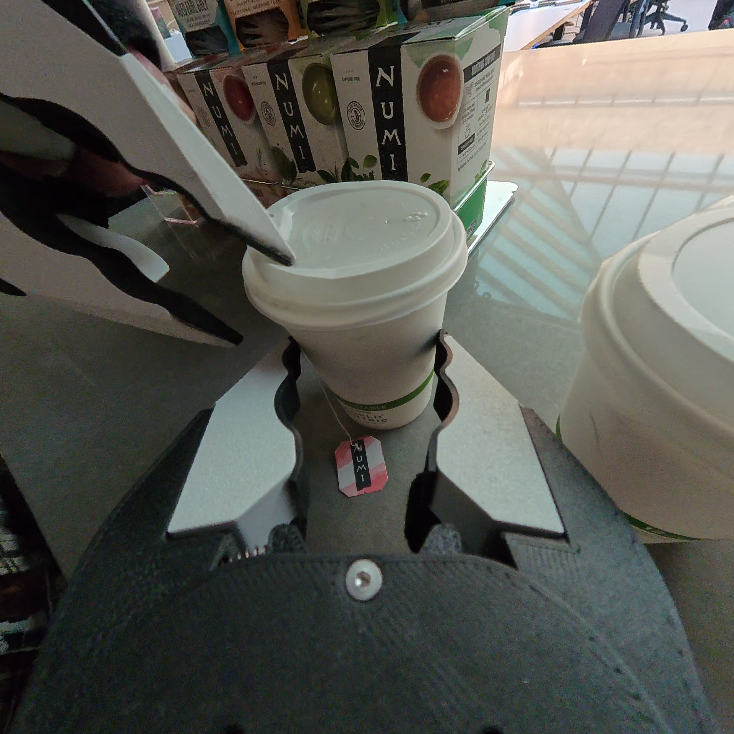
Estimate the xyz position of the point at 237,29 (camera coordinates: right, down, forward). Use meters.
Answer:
(-0.125, -0.328, 0.299)

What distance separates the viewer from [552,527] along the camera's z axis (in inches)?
2.40

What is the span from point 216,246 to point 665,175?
0.489m

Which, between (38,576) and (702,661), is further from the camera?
(38,576)

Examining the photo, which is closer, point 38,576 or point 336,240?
point 336,240

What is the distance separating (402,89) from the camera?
0.183 meters

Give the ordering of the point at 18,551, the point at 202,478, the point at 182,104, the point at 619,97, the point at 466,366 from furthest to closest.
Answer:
the point at 619,97 > the point at 18,551 > the point at 182,104 > the point at 466,366 > the point at 202,478

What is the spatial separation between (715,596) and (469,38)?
0.283 meters

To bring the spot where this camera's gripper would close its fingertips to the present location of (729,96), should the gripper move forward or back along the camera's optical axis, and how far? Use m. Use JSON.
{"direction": "forward", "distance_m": 0.227}

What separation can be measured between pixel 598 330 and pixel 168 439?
0.253 m

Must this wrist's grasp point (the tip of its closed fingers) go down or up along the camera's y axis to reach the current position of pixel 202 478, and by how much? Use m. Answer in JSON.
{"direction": "down", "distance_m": 0.040}

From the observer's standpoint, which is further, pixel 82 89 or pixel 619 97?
pixel 619 97

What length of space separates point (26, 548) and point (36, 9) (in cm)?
27.8

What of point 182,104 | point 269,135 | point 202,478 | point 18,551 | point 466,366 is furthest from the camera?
point 269,135

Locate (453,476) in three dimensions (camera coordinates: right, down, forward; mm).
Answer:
(20, 25, 71)

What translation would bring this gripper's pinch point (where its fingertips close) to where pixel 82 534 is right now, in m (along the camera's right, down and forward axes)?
(-0.174, 0.117, 0.036)

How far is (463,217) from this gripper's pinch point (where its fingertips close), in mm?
157

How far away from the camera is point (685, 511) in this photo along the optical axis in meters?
0.091

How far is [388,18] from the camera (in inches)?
9.07

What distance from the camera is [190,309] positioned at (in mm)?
112

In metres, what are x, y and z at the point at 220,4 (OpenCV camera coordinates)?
(-0.140, -0.345, 0.293)

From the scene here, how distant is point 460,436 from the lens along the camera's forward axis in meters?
0.081

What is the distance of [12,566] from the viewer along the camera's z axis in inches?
7.48

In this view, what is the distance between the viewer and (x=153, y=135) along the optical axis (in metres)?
0.087

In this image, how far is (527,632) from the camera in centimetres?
4.4

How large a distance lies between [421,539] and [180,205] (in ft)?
1.766

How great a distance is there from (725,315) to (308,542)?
0.180m
